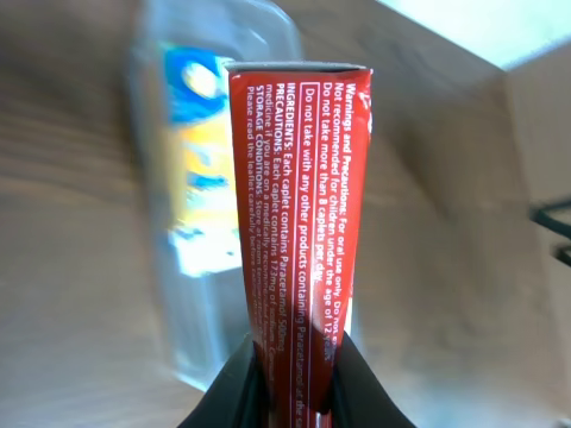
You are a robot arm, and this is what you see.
(1) depth from camera for the spot at pixel (422,180)
Round it.
Solution: 0.62 m.
(2) Say the depth of the spot at pixel (428,45). Round it.
Solution: 0.72 m.
(3) Estimate depth: the spot at pixel (162,193). Round it.
Solution: 0.34 m.
(4) Which one is less deep in the scene, the spot at pixel (475,162) or the spot at pixel (401,373)?
Solution: The spot at pixel (401,373).
(5) What is the depth value of the spot at pixel (58,31)? Round it.
Solution: 0.31 m.
(6) What is the depth value of the spot at pixel (24,255)? Round it.
Solution: 0.27 m.
(7) I want to know how far the spot at pixel (475,162) is from the spot at pixel (401,373). Round it.
Solution: 0.45 m.
